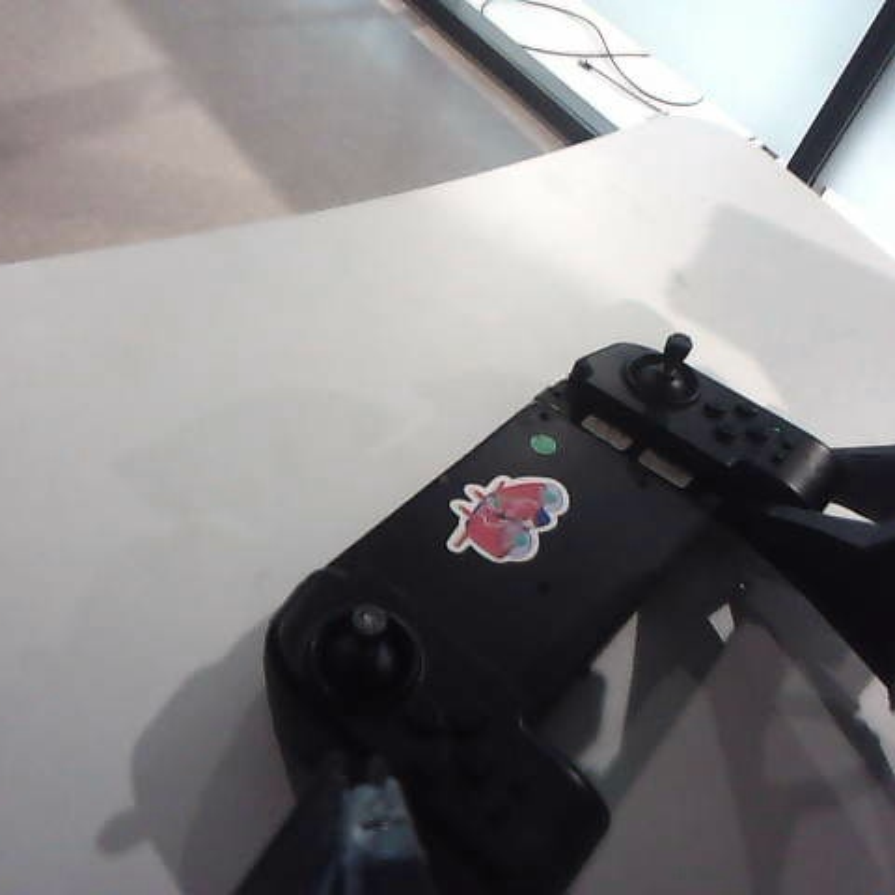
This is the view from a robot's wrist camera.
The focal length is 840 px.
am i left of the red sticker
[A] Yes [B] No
A
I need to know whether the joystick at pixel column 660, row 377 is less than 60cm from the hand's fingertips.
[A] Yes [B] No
A
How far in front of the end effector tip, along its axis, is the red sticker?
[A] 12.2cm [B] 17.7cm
B
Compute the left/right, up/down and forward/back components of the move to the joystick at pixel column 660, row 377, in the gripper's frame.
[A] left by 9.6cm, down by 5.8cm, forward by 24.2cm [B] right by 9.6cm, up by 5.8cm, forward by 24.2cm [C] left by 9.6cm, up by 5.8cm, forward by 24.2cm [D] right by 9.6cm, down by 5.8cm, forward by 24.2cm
D
